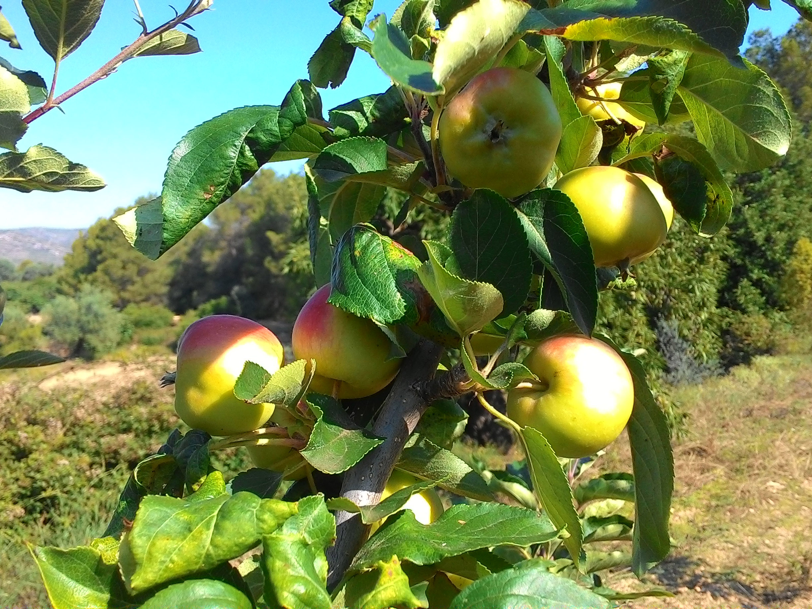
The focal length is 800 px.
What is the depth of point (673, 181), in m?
0.46
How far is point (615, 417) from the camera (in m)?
0.44
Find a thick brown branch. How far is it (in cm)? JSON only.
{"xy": [383, 454], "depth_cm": 43.6}
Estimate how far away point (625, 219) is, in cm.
43.0
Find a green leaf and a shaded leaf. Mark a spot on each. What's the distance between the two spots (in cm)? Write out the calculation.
Green leaf: at (648, 471), depth ≈ 47.1 cm
Shaded leaf: at (454, 533), depth ≈ 38.3 cm
Difference in the image plane ≈ 12.1 cm
Depth difference = 47.1 - 38.3 = 8.8 cm
Total distance = √(difference in the image plane² + depth difference²) = √(12.1² + 8.8²) = 15.0 cm
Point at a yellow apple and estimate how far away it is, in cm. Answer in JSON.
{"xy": [501, 132], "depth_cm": 40.0}
